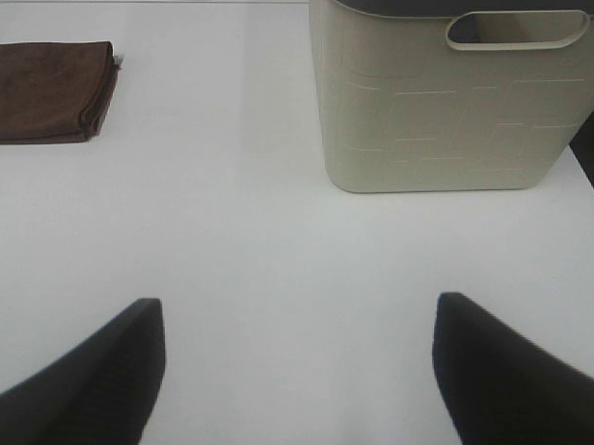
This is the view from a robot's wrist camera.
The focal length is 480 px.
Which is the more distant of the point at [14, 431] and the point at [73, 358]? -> the point at [73, 358]
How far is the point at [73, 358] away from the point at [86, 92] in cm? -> 50.5 cm
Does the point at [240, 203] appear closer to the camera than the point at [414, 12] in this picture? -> nope
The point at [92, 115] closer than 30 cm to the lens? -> nope
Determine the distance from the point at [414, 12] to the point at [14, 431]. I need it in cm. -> 30.4 cm
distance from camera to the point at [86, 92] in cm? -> 52.6 cm
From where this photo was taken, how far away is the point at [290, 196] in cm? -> 46.4 cm
